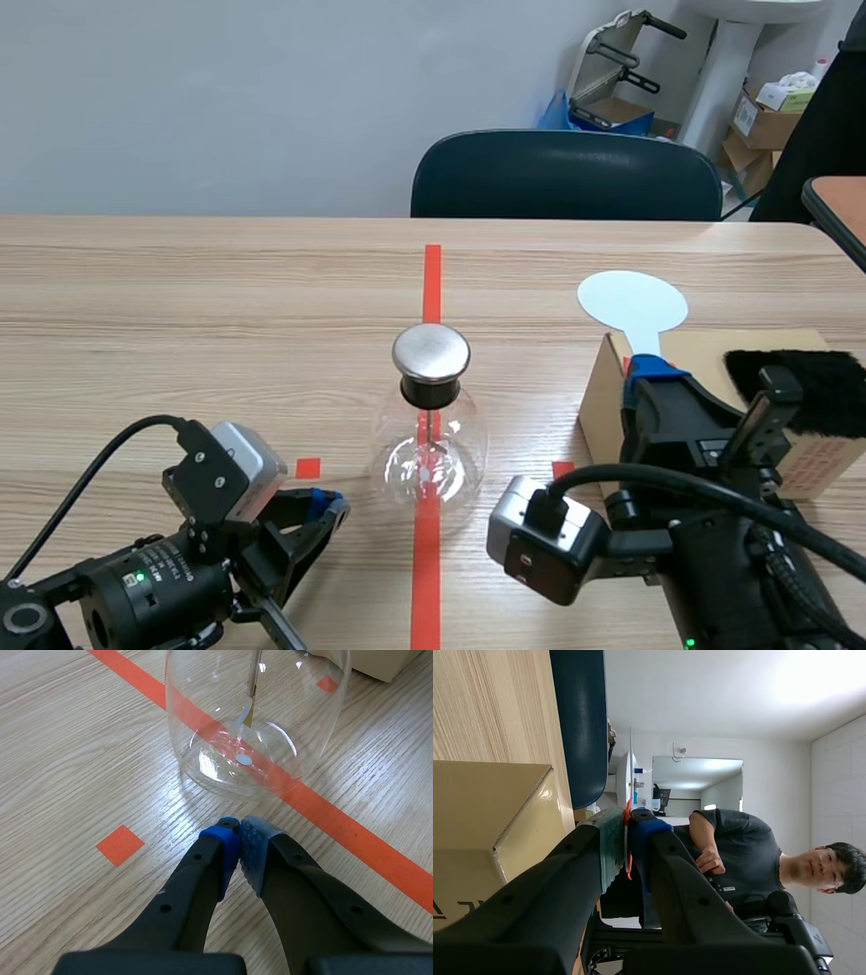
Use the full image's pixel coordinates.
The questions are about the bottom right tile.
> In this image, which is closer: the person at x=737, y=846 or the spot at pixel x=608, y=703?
the person at x=737, y=846
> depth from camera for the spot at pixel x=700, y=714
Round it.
about 2.2 m
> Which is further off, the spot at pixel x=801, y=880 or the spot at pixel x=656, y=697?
the spot at pixel x=656, y=697
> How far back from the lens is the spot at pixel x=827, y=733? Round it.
about 2.4 m
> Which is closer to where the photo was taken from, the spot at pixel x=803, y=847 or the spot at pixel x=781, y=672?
the spot at pixel x=781, y=672
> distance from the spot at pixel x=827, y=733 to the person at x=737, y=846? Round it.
about 2.0 m
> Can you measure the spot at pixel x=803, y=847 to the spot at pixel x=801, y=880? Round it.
about 1.8 m
